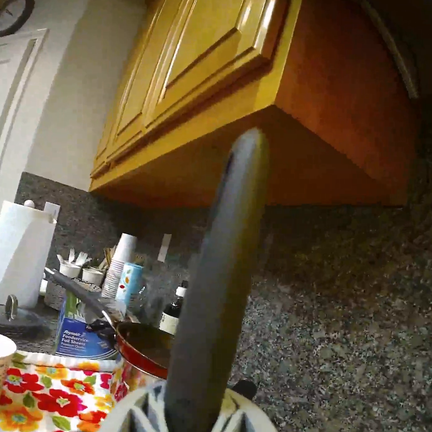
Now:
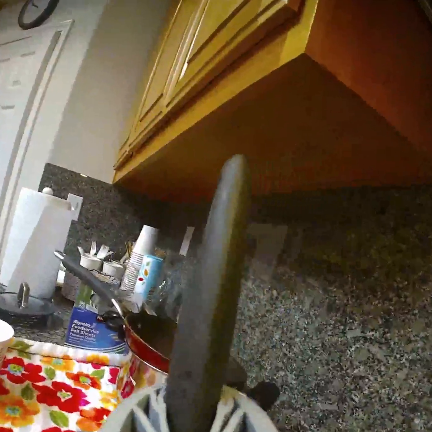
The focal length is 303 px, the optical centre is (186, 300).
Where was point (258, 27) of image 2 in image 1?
[234, 70]
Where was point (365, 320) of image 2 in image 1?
[328, 323]
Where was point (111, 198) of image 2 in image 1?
[88, 206]
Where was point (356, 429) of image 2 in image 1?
[324, 418]
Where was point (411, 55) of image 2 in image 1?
[370, 91]
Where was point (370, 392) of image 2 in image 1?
[334, 385]
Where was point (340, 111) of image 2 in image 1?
[304, 147]
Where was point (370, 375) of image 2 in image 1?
[333, 371]
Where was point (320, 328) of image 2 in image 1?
[290, 331]
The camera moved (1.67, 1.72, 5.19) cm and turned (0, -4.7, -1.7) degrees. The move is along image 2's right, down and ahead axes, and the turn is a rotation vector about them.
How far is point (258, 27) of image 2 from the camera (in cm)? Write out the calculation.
Match in image 1: (234, 70)
Lens distortion: too large to triangulate
Depth: about 27.9 cm
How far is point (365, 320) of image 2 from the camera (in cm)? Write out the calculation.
Match in image 1: (328, 323)
Lens distortion: too large to triangulate
Depth: about 42.9 cm
